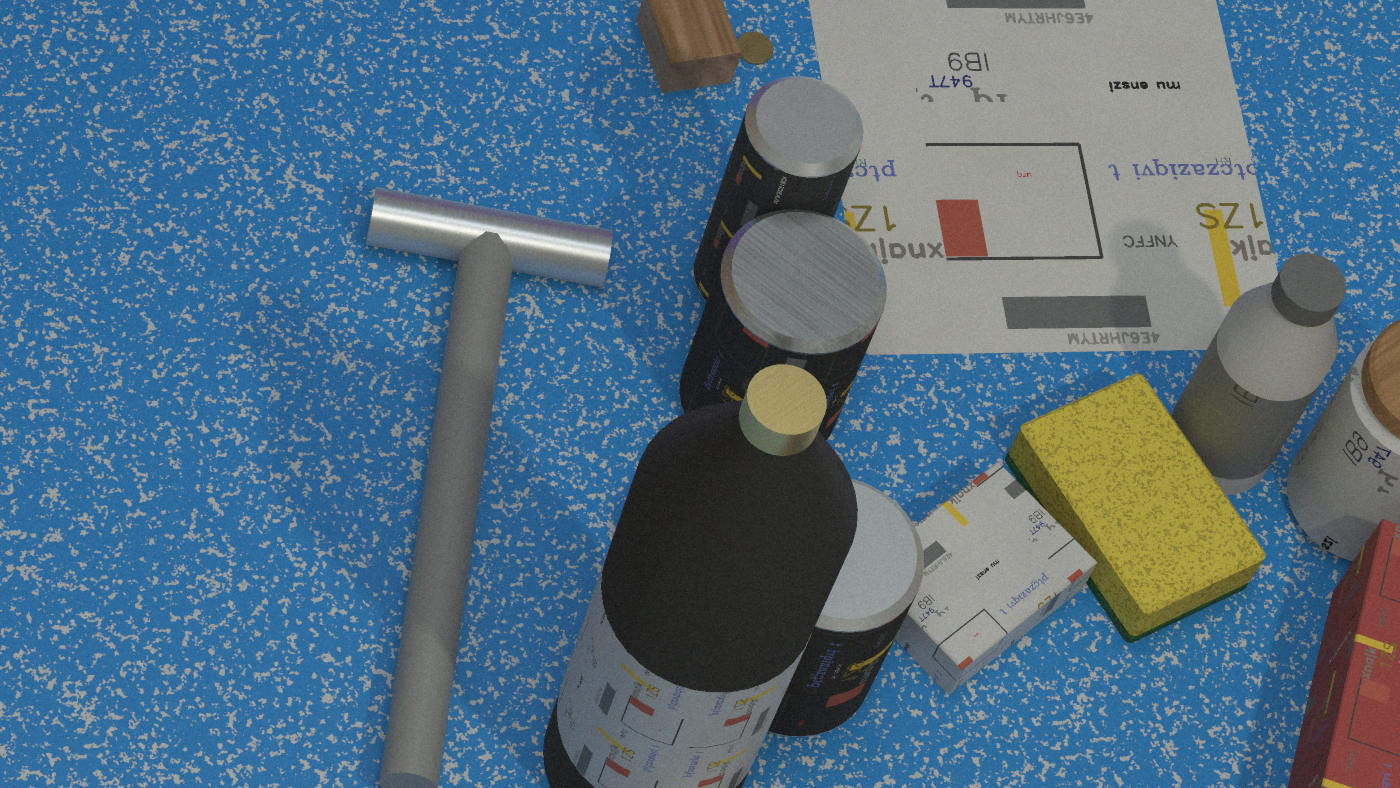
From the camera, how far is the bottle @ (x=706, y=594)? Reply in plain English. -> Its depth is about 1.55 metres.
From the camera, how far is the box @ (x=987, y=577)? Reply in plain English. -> Its depth is about 1.81 metres.
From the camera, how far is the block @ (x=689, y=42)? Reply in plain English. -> Its depth is about 1.93 metres.
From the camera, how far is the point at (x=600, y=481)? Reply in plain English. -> Its depth is about 1.83 metres.
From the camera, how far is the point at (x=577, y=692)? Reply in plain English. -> Its depth is about 1.68 metres.
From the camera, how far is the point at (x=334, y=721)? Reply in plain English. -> Its depth is about 1.75 metres.
